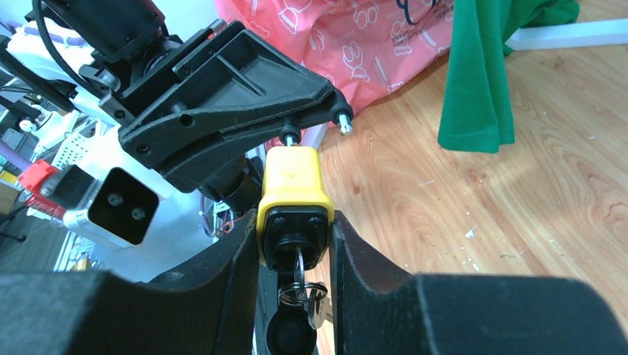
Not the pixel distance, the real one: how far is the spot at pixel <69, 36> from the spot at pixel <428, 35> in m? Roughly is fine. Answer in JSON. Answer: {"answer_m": 0.50}
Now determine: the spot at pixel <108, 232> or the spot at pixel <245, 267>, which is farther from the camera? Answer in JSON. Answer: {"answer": "spot at pixel <108, 232>"}
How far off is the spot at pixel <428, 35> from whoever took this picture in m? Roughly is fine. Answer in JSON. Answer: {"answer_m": 0.53}
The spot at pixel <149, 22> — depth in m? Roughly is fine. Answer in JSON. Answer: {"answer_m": 0.23}
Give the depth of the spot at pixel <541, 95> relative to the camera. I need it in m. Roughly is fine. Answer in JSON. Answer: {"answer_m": 0.45}
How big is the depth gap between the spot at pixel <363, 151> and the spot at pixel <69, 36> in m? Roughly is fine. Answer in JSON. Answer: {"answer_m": 0.19}
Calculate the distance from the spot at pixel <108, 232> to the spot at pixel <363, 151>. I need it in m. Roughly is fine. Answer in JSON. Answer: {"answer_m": 0.41}
